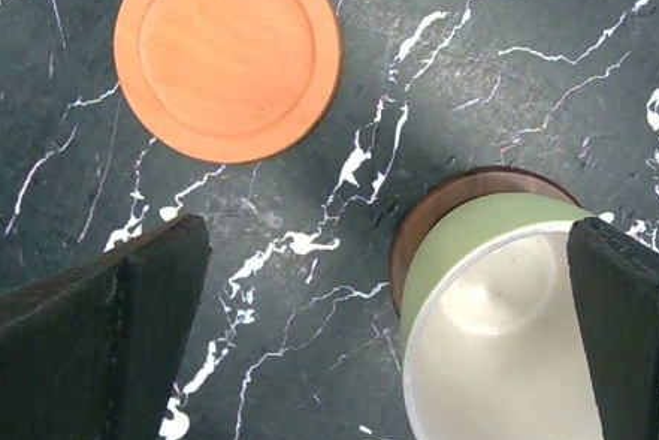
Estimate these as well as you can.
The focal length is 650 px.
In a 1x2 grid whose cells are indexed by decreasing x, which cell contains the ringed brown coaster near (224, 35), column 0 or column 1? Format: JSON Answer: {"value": "column 1"}
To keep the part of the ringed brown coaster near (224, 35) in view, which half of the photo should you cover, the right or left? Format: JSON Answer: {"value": "right"}
